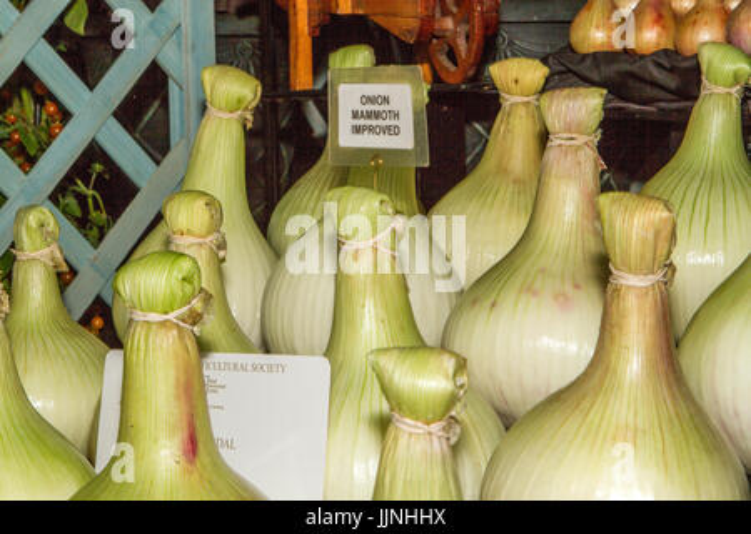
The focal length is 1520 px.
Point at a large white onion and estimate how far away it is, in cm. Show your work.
Pixel: (543, 276)
Opposite edges: (503, 416), (593, 89)
Size in pixels = sqrt((593 - 503)**2 + (416 - 89)**2) = 339 px
Physical size ~ 32.2 cm
Distance = focal length * physical size / size in pixels = 1520 * 32.2 / 339 = 144.4 cm
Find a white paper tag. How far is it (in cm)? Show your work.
Pixel: (252, 418)
Opposite edges: (102, 389), (326, 433)
Size in pixels = sqrt((326 - 102)**2 + (433 - 389)**2) = 228 px
Physical size ~ 20.2 cm
Distance = focal length * physical size / size in pixels = 1520 * 20.2 / 228 = 134.7 cm
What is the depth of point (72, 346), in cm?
152.6
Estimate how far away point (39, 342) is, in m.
1.511
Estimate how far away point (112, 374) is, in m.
1.395
